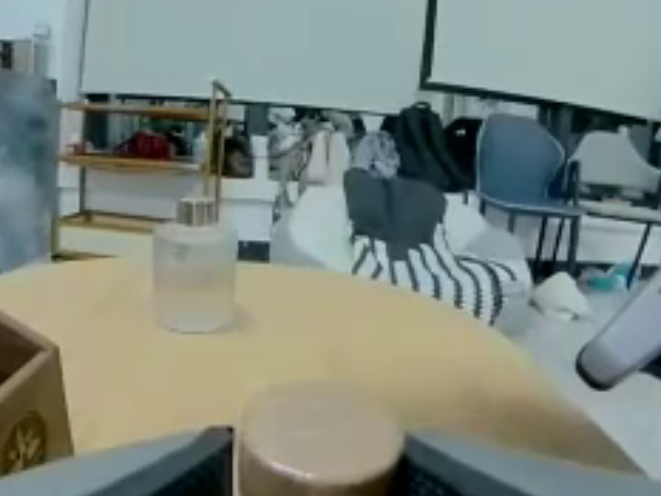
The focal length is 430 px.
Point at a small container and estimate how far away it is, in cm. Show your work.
Location: (197, 250)
Endpoints: (154, 265), (234, 265)
Size in pixels = 234 - 154 = 80 px
Real size ≈ 6.0 cm
Depth = focal length * real size / size in pixels = 430 * 6.0 / 80 = 32.2 cm
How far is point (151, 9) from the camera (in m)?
1.951
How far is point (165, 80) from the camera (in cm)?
202.4
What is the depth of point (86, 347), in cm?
26.8
